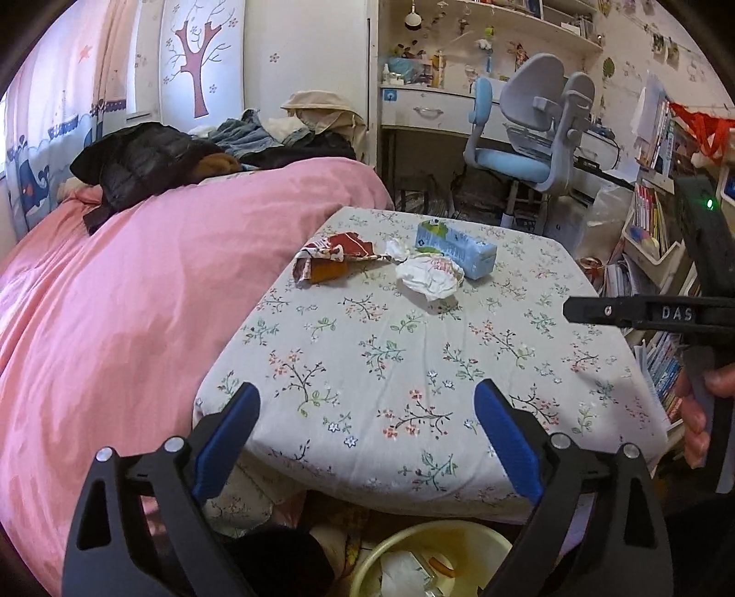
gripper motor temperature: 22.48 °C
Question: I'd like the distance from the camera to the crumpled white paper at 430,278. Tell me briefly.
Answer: Somewhere near 0.32 meters.

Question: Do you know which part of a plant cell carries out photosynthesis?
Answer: The chloroplast

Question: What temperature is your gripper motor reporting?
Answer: My gripper motor is reporting 22.48 °C.

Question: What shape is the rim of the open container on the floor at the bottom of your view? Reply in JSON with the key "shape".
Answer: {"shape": "round"}

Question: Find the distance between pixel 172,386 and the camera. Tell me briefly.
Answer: It's roughly 0.21 meters from the lens.

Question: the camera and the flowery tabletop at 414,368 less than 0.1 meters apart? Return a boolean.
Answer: False

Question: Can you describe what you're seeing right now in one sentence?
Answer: I see a cluttered bedroom with a pink-covered bed, a desk and chair at the back, and a table with a floral cloth holding a few crumpled items and a light blue pack, with black and blue gripper jaws in front.

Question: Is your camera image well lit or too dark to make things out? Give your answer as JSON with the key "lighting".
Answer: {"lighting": "well lit"}

